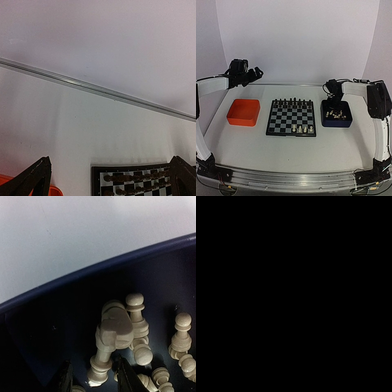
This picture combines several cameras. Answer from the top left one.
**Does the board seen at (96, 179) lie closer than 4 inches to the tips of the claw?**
No

